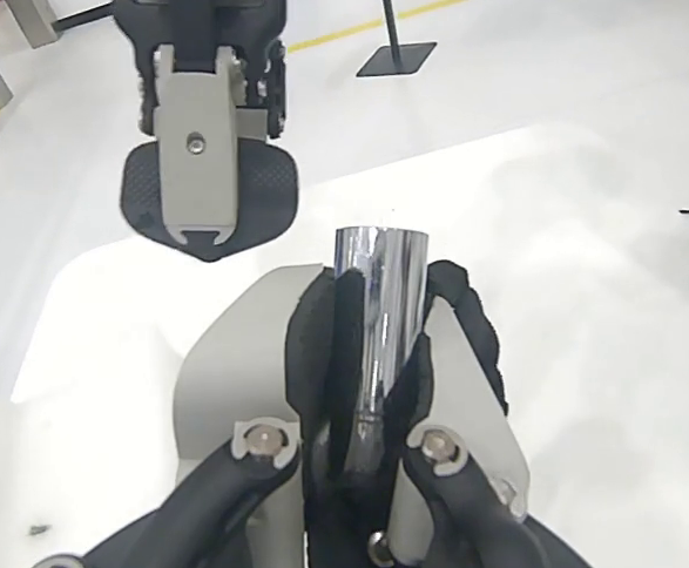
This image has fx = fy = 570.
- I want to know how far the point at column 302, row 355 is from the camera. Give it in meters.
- Approx. 0.10 meters
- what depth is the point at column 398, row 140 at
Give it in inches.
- Approx. 79 inches
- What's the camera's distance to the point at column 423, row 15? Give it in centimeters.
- Approx. 281 centimeters
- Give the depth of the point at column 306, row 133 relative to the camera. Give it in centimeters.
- Approx. 221 centimeters
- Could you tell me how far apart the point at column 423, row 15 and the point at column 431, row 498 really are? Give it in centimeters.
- Approx. 307 centimeters
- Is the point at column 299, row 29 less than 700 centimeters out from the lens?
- Yep
